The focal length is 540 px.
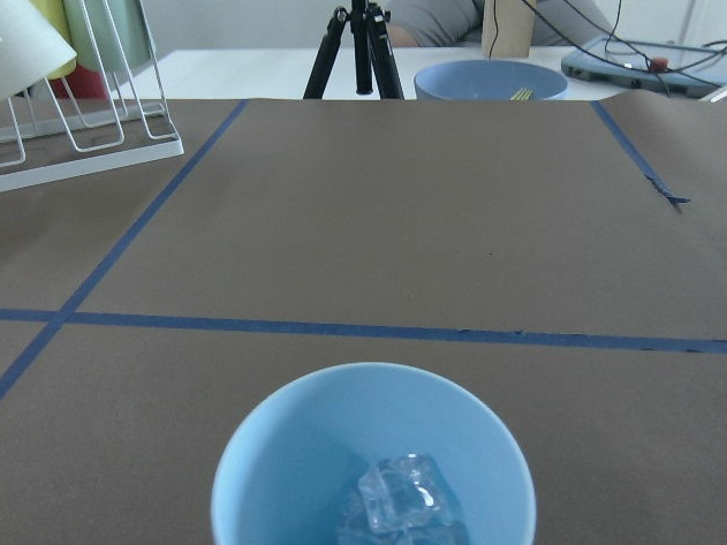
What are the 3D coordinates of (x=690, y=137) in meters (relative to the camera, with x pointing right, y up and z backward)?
(0.311, 0.128, -0.509)

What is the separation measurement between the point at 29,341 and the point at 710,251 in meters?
0.426

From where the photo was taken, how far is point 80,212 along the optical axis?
16.74 inches

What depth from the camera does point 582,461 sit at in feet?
0.752

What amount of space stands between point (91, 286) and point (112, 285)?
13 mm

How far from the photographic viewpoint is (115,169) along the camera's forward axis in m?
0.488

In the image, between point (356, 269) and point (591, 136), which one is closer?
point (356, 269)

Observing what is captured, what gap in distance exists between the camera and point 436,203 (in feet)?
1.379

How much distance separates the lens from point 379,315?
1.025 feet

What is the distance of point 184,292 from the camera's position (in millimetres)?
337

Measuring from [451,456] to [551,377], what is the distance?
12.5 cm

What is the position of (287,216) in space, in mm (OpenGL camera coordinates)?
(-58, 43, -411)

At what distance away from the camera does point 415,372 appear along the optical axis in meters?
0.157

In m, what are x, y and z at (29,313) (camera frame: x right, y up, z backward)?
(-0.202, -0.025, -0.323)

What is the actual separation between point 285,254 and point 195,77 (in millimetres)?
852

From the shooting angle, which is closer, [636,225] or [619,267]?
[619,267]

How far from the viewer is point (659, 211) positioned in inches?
15.73

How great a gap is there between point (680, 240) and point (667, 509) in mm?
218

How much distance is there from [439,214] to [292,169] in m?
0.149

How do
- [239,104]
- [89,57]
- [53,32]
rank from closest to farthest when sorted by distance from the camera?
[53,32] → [89,57] → [239,104]

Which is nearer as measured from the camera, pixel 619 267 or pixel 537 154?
pixel 619 267

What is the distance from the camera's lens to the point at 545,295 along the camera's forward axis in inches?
12.70

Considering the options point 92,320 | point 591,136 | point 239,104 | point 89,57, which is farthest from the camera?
point 239,104
